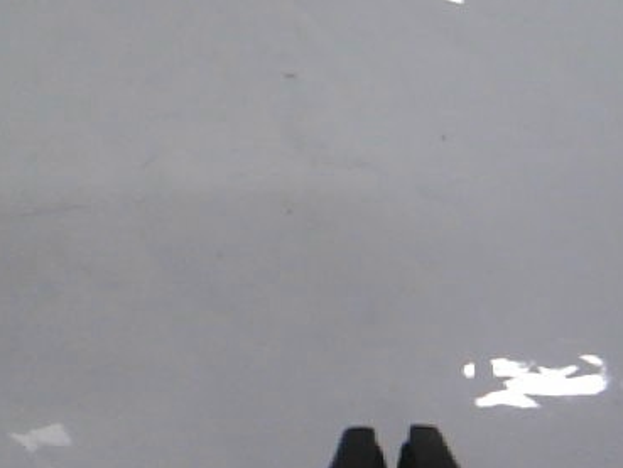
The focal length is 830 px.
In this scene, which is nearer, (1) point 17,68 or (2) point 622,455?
(2) point 622,455

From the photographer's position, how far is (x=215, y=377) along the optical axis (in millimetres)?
147

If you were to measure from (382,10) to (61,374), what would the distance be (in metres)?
0.086

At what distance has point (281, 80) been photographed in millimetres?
153

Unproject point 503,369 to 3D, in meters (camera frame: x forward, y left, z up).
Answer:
(0.142, -0.033, -0.023)

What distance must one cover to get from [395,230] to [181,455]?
5.4 centimetres

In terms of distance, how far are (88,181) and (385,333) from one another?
60 millimetres

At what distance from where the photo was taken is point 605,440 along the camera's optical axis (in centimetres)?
13.7

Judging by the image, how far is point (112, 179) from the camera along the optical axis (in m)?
0.153

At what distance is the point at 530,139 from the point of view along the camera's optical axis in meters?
0.144

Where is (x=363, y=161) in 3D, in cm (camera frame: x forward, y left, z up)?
(14.8, -0.9, 1.3)

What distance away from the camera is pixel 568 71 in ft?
0.482

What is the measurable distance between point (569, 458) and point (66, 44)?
115 mm

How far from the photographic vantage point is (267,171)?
0.150m

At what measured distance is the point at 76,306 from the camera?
5.98 inches

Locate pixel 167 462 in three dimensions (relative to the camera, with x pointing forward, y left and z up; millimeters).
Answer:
(147, 25, -40)

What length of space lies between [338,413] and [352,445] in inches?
1.58

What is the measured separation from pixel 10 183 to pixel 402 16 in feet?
0.250

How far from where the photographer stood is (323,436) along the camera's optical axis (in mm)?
144
